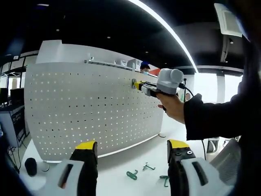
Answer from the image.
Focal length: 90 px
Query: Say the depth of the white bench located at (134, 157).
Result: Around 12.9 in.
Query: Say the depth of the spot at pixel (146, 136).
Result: Around 18.7 in.
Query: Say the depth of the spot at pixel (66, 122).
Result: Around 8.6 in.
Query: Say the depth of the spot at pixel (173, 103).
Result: Around 9.7 in.
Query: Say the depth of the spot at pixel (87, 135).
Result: Around 10.6 in.
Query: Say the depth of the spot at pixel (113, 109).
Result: Around 12.8 in.
